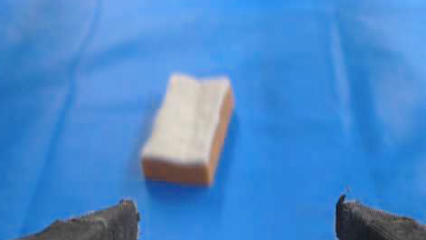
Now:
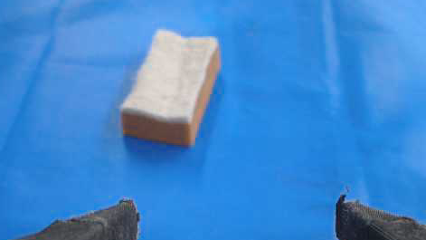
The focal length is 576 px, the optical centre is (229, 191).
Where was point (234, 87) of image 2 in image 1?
[248, 124]
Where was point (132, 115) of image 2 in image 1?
[151, 160]
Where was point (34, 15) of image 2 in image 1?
[56, 67]
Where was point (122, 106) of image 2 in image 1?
[142, 152]
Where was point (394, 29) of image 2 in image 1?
[402, 53]
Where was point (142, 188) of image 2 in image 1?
[165, 231]
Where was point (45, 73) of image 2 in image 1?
[69, 124]
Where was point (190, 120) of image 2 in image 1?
[207, 161]
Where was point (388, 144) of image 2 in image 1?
[400, 171]
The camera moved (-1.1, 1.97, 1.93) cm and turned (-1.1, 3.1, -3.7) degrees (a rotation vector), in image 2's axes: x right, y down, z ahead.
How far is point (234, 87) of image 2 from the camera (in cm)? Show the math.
In image 1: (248, 124)
Lens distortion: small
Without the rotation = (248, 124) rotated by (1.1, -3.1, 3.7) degrees = (222, 113)
Disparity in y = 113 - 87 = 26 px
Pixels from centre = 113 - 191 = -78 px
Depth = (focal length * move down - pixels from centre * move ahead) / disparity = (576 * 1.97 - (-78) * 1.93) / 26 = (1134.72 - (-150.54)) / 26 = 1285.26 / 26 = 49.4 cm
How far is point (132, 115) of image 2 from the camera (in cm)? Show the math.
In image 1: (151, 160)
Lens distortion: small
Without the rotation = (151, 160) rotated by (1.1, -3.1, 3.7) degrees = (121, 143)
Disparity in y = 143 - 115 = 28 px
Pixels from centre = 143 - 191 = -48 px
Depth = (focal length * move down - pixels from centre * move ahead) / disparity = (576 * 1.97 - (-48) * 1.93) / 28 = (1134.72 - (-92.64)) / 28 = 1227.36 / 28 = 43.8 cm
